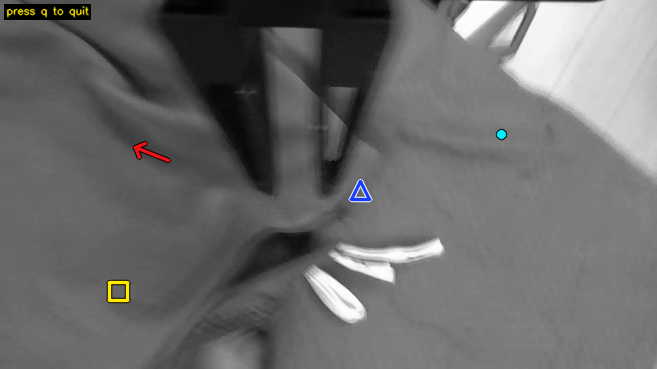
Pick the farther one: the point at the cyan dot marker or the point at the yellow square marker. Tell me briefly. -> The point at the cyan dot marker lies farther out.
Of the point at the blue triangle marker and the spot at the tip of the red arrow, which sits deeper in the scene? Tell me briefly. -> Farther: the point at the blue triangle marker
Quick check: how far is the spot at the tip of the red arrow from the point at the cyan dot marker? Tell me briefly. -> About 24.8cm.
